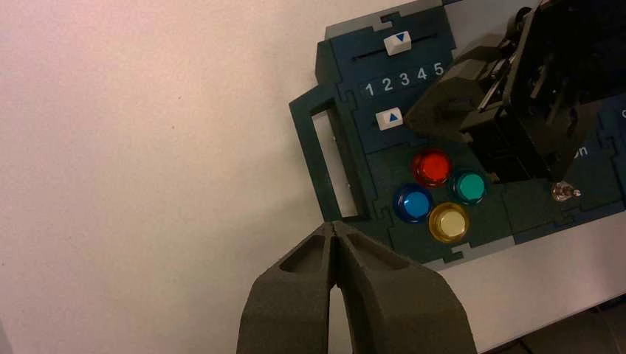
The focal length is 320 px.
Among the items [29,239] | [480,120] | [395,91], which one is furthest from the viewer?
[29,239]

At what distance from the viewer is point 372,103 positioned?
258mm

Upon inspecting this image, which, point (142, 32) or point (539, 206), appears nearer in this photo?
point (539, 206)

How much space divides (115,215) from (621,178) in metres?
0.478

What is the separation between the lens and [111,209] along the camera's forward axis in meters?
0.339

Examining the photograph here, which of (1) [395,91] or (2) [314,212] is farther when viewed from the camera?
(2) [314,212]

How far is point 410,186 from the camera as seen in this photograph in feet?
0.846

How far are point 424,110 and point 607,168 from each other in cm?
18.0

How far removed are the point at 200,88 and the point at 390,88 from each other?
0.662 feet

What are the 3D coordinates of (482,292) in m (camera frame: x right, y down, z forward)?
(0.187, 0.126, 0.348)

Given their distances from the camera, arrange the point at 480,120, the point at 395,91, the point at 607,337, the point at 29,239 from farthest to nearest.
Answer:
the point at 607,337, the point at 29,239, the point at 395,91, the point at 480,120

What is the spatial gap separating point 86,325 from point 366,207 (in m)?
0.326

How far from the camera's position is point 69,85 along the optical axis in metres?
0.338

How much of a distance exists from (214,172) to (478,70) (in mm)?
262

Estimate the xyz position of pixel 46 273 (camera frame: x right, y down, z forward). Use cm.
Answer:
(-28.4, 10.3, 33.8)

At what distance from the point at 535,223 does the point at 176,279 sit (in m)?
0.347

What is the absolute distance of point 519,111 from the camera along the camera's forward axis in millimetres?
129

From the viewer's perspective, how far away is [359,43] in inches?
10.13

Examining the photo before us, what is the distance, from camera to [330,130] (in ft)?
1.067

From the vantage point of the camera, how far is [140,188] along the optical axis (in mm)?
339

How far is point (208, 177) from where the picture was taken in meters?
0.341

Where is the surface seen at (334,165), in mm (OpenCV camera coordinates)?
(23, -12, 325)

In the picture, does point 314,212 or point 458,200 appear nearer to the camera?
point 458,200
